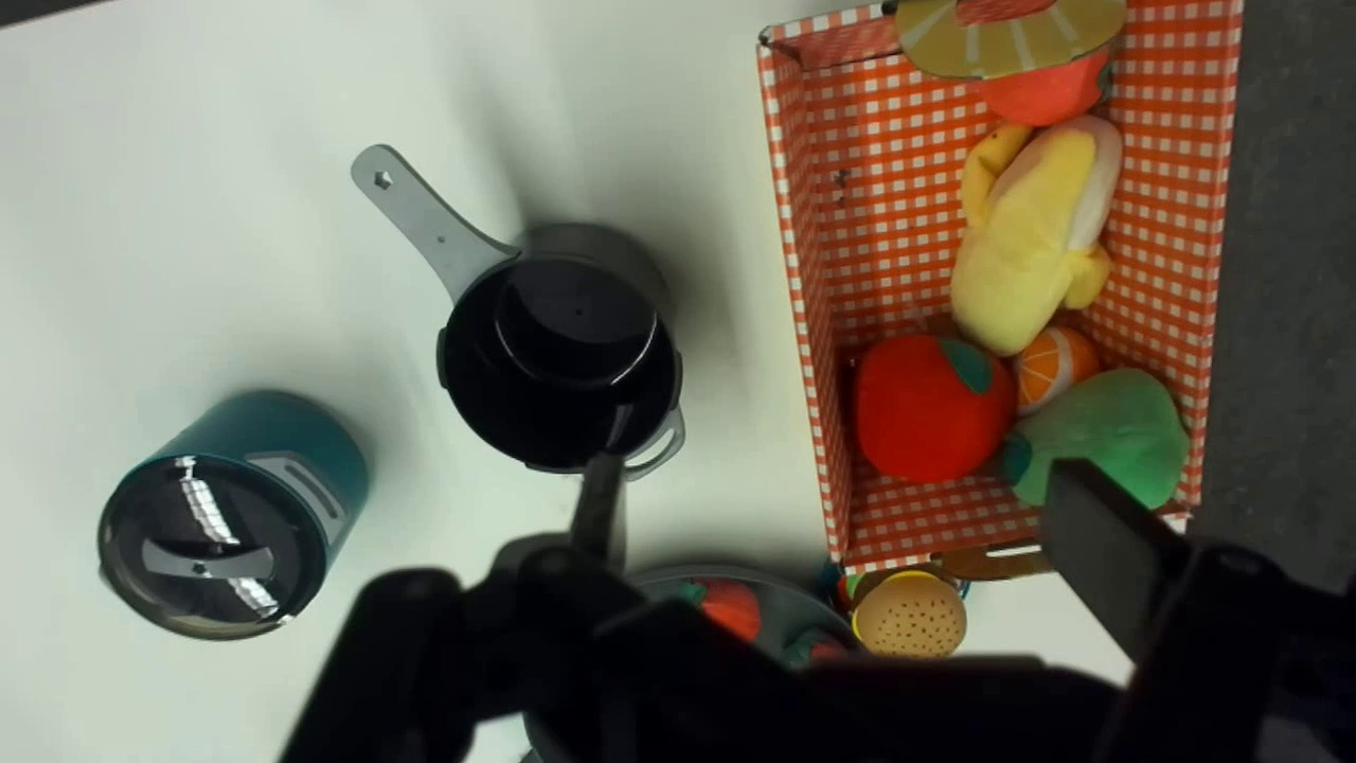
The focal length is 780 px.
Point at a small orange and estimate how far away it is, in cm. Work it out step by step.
Location: (1056, 361)
Endpoints: (1018, 383), (1087, 340)
Size in pixels = √((1087 − 1018)² + (383 − 340)²) = 81 px
Physical size ≈ 4.2 cm
Depth = focal length × physical size / size in pixels = 780 × 4.2 / 81 = 40.4 cm
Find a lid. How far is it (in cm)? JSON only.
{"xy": [209, 533], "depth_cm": 40.4}
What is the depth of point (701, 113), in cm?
40.0
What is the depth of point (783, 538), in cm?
52.1
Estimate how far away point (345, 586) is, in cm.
53.6
